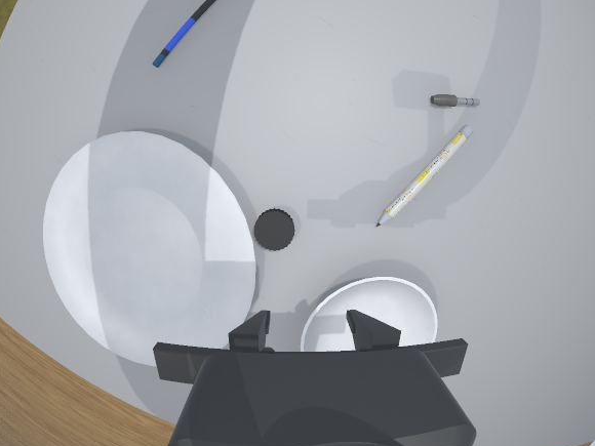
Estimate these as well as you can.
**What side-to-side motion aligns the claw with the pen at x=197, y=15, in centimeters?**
left by 9.4 centimeters

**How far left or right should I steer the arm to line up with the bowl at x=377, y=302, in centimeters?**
right by 7.3 centimeters

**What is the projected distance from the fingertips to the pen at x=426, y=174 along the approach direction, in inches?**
4.4 inches

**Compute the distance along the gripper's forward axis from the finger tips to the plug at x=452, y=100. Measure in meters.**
0.109 meters

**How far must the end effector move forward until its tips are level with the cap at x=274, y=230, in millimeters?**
106 millimeters

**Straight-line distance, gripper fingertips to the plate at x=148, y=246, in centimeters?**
18.4 centimeters

